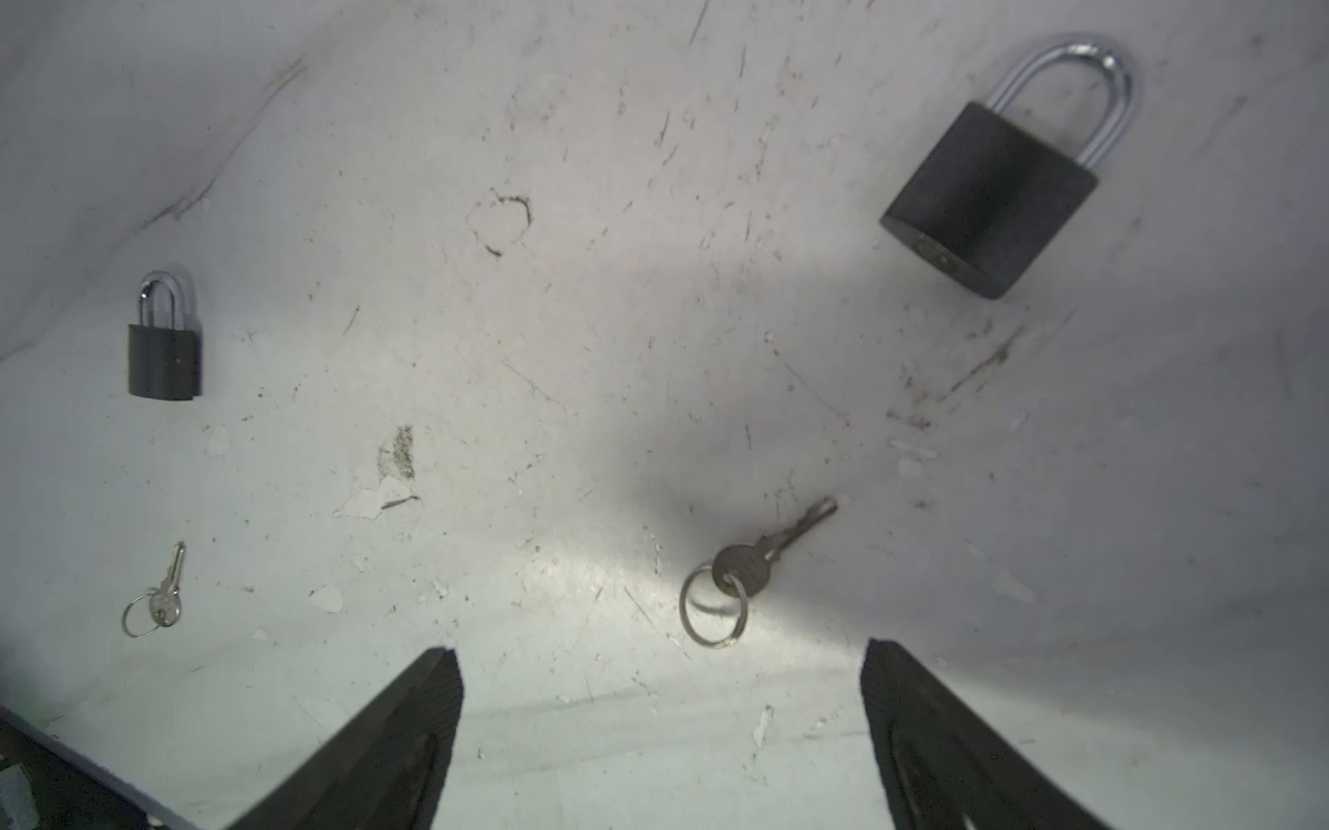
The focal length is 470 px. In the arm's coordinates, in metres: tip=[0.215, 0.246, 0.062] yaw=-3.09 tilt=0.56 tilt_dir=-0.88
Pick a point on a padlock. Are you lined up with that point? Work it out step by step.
Padlock: pixel (994, 191)
Where the gripper would land: (705, 580)
Error right in the image: about 0.068 m
Error up in the image: about 0.093 m
Image right, in the arm's axes = (cos(yaw), sin(yaw)) = (cos(-3.09), sin(-3.09)) = (-0.999, -0.052)
Image up, in the arm's axes = (-sin(yaw), cos(yaw)) = (0.052, -0.999)
Move = error right * image right + error up * image up = 0.068 * (-0.999, -0.052) + 0.093 * (0.052, -0.999) = (-0.063, -0.096) m
Target = tip + move = (0.215, 0.246) + (-0.063, -0.096) = (0.152, 0.150) m
Distance to move = sqrt((-0.063)^2 + (-0.096)^2) = 0.115 m
Lined up (within 0.02 m)? 0.115 >= 0.02, so no
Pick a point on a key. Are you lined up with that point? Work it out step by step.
Key: pixel (740, 563)
Where the gripper would land: (705, 580)
Error right in the image: about 0.010 m
Error up in the image: about 0.005 m
Image right, in the arm's axes = (cos(yaw), sin(yaw)) = (cos(-3.09), sin(-3.09)) = (-0.999, -0.052)
Image up, in the arm's axes = (-sin(yaw), cos(yaw)) = (0.052, -0.999)
Move = error right * image right + error up * image up = 0.010 * (-0.999, -0.052) + 0.005 * (0.052, -0.999) = (-0.010, -0.006) m
Target = tip + move = (0.215, 0.246) + (-0.010, -0.006) = (0.205, 0.240) m
Distance to move = sqrt((-0.010)^2 + (-0.006)^2) = 0.012 m
Lined up (within 0.02 m)? 0.012 < 0.02, so yes
